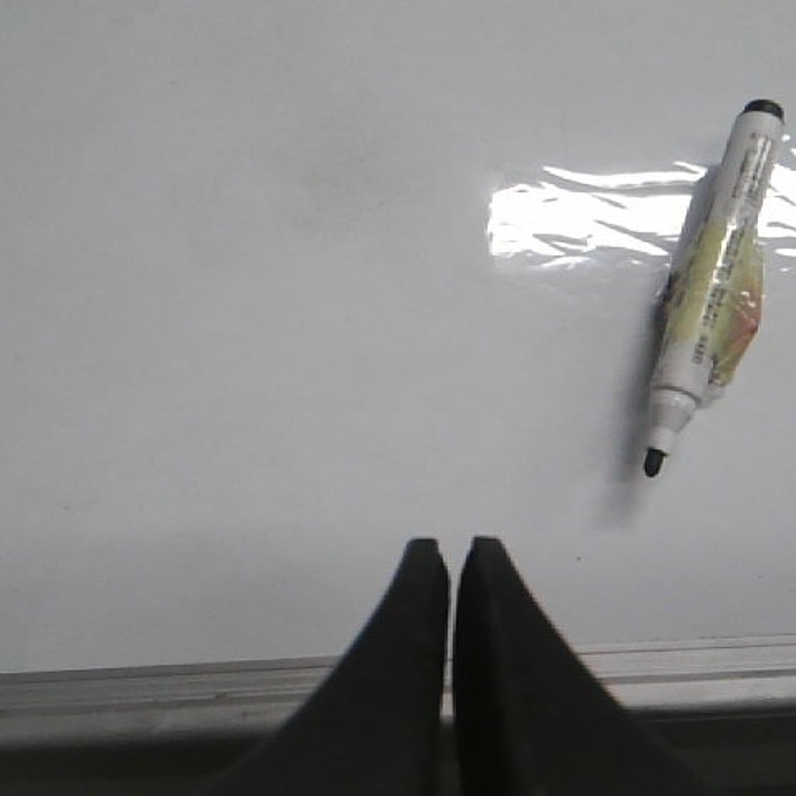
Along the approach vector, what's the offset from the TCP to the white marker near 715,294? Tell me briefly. Close to 13.9 centimeters.
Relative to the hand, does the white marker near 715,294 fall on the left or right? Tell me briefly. Right for the white marker near 715,294.
